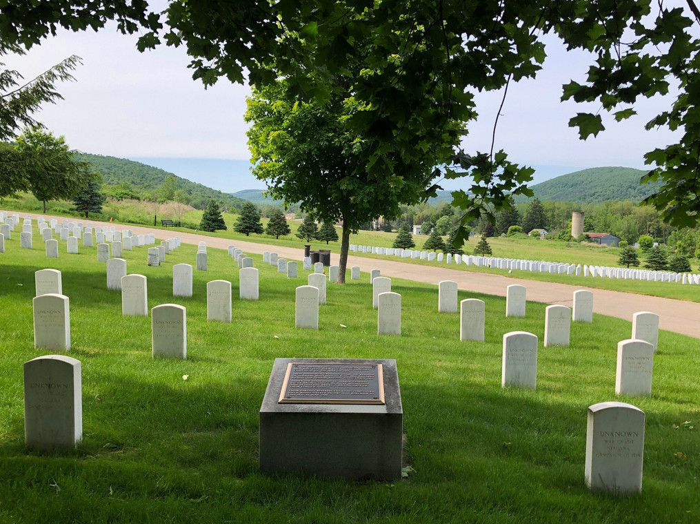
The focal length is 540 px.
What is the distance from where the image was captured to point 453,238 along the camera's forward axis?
5373mm

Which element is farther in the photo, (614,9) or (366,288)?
(366,288)

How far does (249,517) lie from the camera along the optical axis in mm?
3840

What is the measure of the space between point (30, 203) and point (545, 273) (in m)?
53.1

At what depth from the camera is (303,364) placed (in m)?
5.41

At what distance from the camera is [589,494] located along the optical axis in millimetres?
4501

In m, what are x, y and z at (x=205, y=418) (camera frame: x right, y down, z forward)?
(-1.52, 1.64, 5.68)

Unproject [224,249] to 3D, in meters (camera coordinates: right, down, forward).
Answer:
(-8.63, -0.85, 37.33)

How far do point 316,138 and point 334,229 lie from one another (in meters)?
45.3

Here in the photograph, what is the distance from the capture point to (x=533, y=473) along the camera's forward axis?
15.8ft

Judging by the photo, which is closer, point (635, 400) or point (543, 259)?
point (635, 400)

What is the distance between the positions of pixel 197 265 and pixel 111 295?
1017 cm

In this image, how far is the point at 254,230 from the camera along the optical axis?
61.1 m

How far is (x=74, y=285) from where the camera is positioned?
1445cm

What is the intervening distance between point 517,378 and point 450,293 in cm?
733

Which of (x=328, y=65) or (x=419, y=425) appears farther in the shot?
(x=419, y=425)

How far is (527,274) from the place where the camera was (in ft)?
113

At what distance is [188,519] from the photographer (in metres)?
3.80

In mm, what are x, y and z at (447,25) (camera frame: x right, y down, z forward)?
(878, -2121, 4894)

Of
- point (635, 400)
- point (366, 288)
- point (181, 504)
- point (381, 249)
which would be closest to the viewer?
point (181, 504)

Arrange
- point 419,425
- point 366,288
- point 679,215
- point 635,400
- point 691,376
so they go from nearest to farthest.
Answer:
point 679,215 → point 419,425 → point 635,400 → point 691,376 → point 366,288

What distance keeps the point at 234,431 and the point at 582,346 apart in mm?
8501

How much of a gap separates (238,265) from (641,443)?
2288 centimetres
